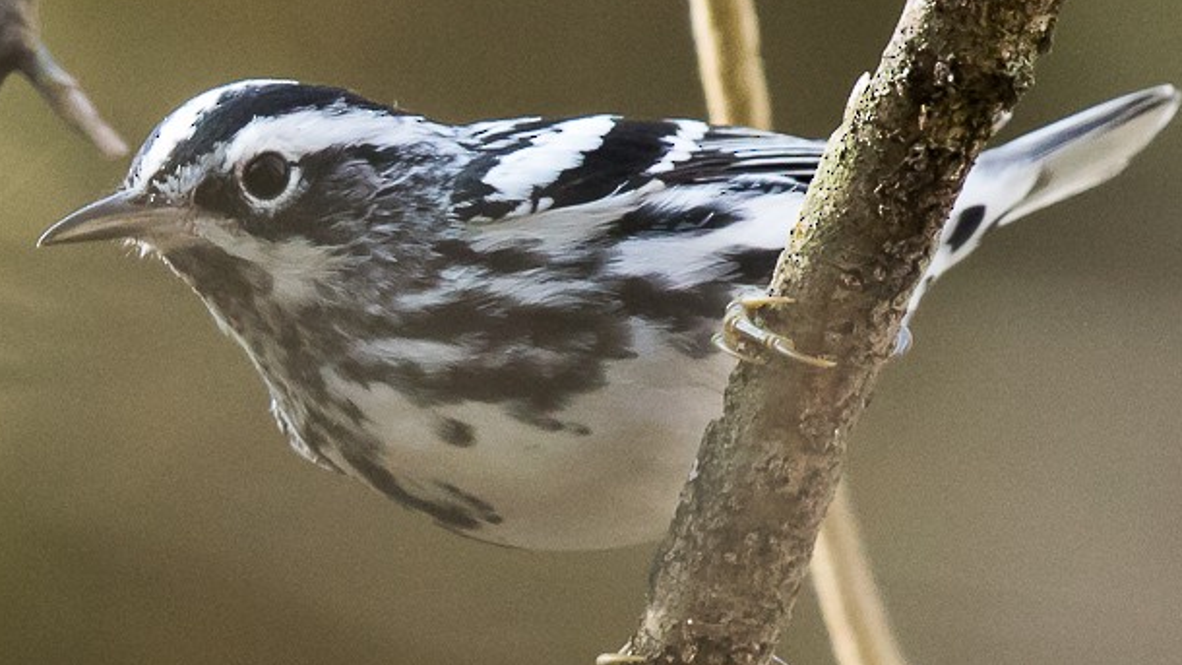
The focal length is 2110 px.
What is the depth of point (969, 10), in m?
0.168
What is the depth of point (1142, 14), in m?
0.259
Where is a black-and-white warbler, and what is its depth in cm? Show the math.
Pixel: (506, 282)
Endpoints: (49, 243), (1173, 111)
Size in the image = sqrt((1173 - 49)^2 + (243 - 111)^2) = 1132 px
Actual size ≈ 11.8 cm
Depth = focal length * actual size / size in the image = 2110 * 11.8 / 1132 = 22.0 cm
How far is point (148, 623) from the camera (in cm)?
26.2
